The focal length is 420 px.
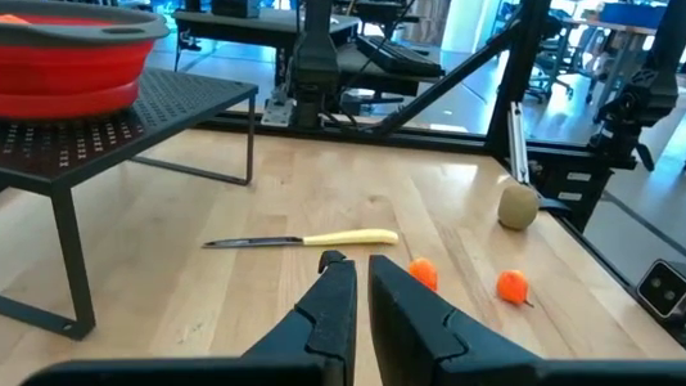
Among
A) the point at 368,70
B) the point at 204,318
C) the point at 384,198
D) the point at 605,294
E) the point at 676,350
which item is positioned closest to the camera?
the point at 204,318

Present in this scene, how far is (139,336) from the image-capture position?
1.045ft

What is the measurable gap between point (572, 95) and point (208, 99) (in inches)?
205.85

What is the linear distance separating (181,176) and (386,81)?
28.50 inches

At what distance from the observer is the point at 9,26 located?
250mm

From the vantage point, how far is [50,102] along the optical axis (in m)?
0.30

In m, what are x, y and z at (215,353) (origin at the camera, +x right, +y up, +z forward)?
(-0.099, -0.124, 0.315)

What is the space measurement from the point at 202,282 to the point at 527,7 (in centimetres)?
67.4

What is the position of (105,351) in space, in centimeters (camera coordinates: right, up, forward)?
(-17.9, -12.0, 30.1)

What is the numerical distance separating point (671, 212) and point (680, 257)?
70.8 cm

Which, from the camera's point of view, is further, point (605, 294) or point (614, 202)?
point (614, 202)

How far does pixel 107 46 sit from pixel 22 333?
0.23m

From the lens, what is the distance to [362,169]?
67.9cm

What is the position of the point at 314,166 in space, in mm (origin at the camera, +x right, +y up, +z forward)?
(-47, 42, 665)

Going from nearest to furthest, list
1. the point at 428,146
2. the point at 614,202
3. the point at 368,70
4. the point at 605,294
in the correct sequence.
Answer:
the point at 605,294 → the point at 428,146 → the point at 368,70 → the point at 614,202

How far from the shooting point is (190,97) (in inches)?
17.55

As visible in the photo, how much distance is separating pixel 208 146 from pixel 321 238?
325mm

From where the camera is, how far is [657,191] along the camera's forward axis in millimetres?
3266

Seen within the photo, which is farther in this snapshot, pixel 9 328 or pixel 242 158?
pixel 242 158

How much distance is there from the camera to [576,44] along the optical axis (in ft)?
16.68

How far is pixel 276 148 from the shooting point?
715 mm

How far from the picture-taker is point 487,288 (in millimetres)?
435
